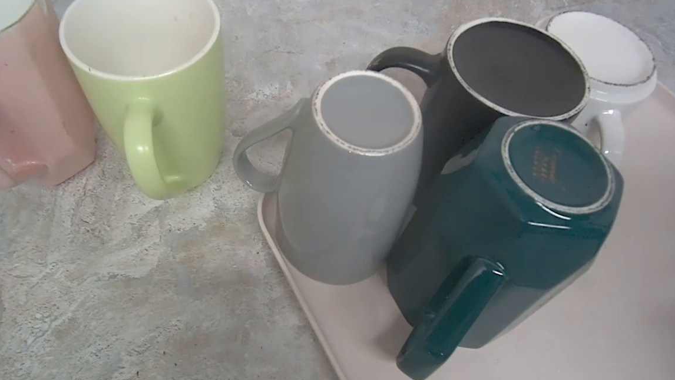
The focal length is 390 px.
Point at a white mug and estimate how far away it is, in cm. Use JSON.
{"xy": [615, 56], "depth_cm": 25.2}
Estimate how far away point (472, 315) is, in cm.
17.6
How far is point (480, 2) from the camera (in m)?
0.422
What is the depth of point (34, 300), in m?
0.241
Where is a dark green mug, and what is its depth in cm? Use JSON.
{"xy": [505, 233], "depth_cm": 16.3}
